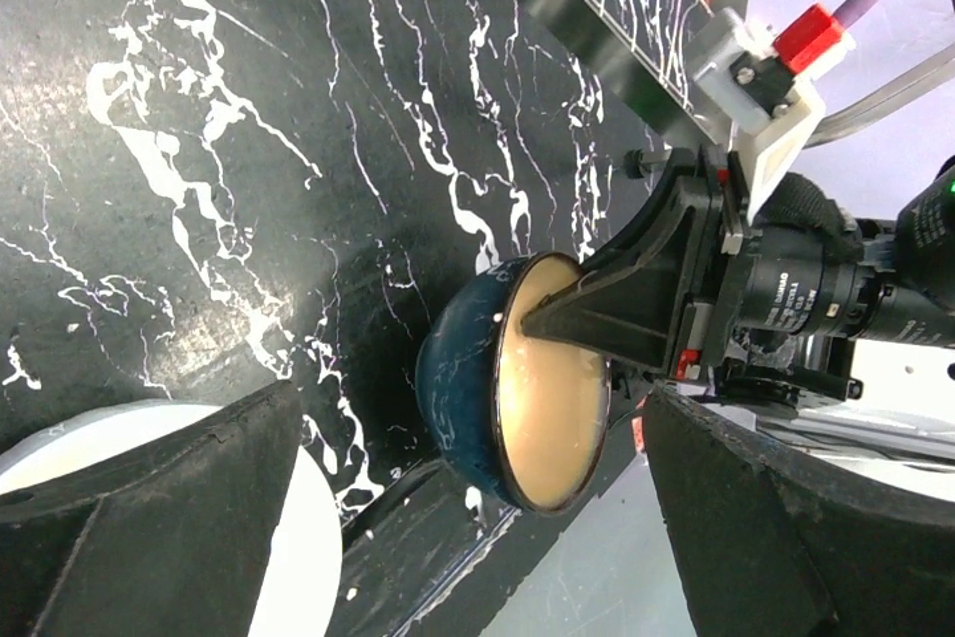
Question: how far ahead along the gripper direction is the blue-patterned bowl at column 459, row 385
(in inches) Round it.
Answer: 2 in

